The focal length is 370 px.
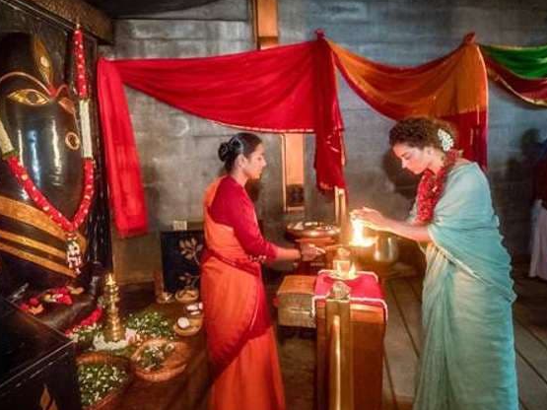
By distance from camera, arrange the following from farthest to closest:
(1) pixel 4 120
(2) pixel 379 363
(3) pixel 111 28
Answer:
(3) pixel 111 28
(1) pixel 4 120
(2) pixel 379 363

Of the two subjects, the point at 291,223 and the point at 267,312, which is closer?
the point at 267,312

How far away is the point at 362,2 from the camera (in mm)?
6085

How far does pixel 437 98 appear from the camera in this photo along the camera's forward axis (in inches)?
194

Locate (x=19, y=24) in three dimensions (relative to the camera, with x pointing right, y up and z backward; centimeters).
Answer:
(-251, 179, -389)

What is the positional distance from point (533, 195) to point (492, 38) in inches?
115

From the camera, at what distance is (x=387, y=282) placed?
609 centimetres

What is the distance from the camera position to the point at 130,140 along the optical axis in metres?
5.10

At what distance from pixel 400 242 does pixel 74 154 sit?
5.12 metres

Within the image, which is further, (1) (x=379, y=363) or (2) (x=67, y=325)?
(2) (x=67, y=325)

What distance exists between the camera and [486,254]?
2479mm

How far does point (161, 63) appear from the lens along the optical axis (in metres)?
4.75

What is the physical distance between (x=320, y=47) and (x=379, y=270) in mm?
3457

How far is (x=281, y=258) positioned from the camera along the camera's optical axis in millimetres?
3036

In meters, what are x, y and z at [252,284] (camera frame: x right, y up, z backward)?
(-0.16, -0.62, -2.88)

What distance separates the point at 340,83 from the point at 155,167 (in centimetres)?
328

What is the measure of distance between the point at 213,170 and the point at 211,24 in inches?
85.3

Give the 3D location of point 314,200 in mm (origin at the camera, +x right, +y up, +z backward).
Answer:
(704, 70, -6187)

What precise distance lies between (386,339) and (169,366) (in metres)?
2.52

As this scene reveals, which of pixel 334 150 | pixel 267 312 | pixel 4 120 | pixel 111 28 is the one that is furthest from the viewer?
pixel 111 28

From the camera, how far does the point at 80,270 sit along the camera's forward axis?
14.4 feet

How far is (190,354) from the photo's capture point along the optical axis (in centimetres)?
368

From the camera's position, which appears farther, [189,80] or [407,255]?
[407,255]
